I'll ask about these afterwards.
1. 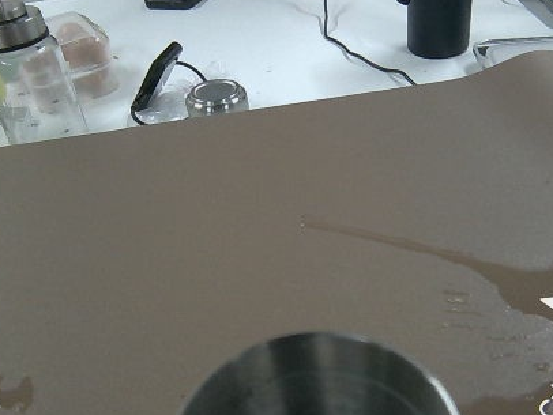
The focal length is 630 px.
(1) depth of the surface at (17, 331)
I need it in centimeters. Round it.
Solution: 29 centimeters
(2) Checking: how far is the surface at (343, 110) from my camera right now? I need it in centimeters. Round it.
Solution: 43 centimeters
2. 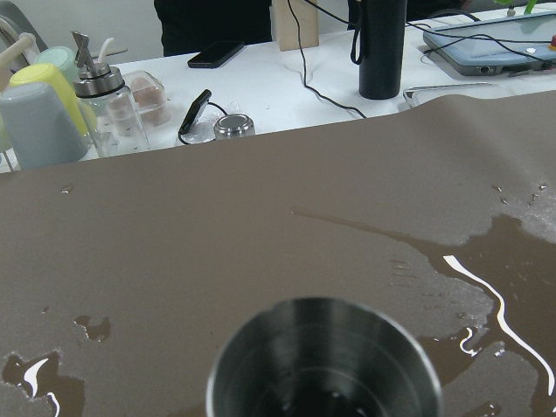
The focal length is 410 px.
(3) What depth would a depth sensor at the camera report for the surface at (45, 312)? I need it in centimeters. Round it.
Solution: 26 centimeters
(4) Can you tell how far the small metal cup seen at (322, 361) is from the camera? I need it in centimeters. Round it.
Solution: 20 centimeters
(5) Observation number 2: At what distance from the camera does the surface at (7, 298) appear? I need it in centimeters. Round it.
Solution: 27 centimeters
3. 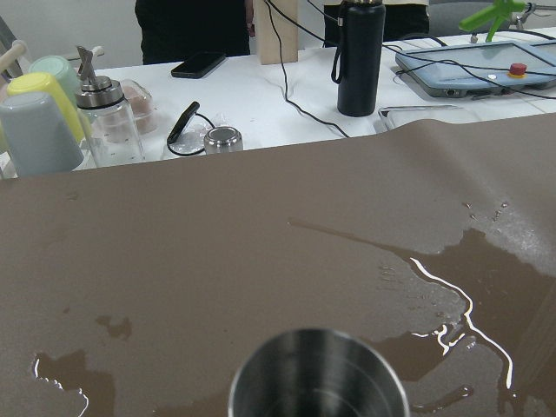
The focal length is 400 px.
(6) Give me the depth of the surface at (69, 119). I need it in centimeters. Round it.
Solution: 50 centimeters
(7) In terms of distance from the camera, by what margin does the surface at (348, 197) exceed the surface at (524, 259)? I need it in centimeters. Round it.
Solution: 7 centimeters
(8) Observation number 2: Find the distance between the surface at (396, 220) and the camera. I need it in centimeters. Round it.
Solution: 29 centimeters
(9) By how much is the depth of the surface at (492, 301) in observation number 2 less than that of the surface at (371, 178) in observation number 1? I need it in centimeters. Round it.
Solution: 12 centimeters
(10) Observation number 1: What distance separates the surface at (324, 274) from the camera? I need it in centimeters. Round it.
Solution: 30 centimeters
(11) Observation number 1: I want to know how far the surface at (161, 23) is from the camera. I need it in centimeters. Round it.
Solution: 90 centimeters
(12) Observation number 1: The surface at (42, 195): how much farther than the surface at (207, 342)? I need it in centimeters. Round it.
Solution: 11 centimeters
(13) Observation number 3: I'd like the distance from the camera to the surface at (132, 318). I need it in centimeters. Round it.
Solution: 27 centimeters
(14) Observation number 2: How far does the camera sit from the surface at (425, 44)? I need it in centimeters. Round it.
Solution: 90 centimeters
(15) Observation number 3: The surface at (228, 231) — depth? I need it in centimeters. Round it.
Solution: 34 centimeters
